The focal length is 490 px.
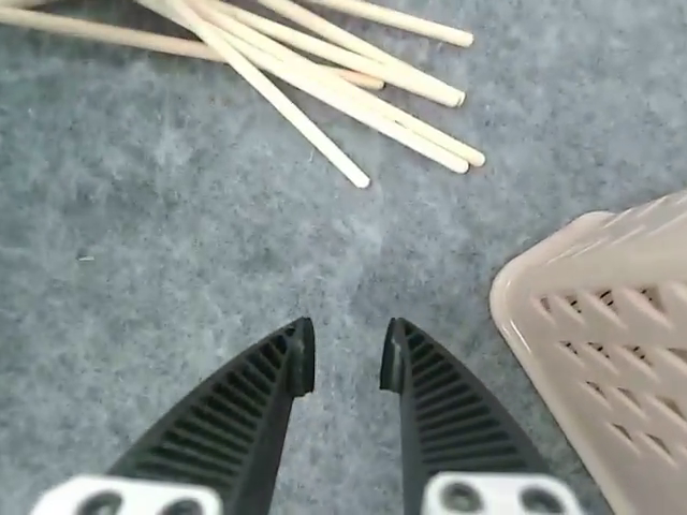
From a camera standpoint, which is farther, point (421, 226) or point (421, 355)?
point (421, 226)

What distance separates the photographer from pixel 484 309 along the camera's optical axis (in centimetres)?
19.2

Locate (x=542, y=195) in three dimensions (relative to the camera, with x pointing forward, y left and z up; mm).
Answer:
(202, -84, 24)

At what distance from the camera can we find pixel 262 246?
18.4 centimetres

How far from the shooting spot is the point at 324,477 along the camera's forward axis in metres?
0.17

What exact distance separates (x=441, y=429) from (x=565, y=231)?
136 mm

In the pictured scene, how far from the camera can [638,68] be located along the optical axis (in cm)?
21.8

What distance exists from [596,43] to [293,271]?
0.554 feet

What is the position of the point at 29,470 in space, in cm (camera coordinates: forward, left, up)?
(16.3, 10.4, -7.3)

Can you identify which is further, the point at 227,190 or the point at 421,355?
the point at 227,190

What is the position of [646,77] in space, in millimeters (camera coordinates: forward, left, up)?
(218, -138, 79)

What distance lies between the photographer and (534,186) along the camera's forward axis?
0.664ft

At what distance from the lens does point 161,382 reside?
0.17 m

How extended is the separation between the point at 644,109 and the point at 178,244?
206 mm

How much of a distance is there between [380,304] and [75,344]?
110 mm

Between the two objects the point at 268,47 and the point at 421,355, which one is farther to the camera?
the point at 268,47

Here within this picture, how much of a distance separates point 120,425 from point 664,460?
17.1 cm

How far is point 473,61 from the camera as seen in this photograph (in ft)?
0.68

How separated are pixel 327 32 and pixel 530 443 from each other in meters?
0.17

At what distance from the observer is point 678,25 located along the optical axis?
0.739ft

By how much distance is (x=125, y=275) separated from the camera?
176mm
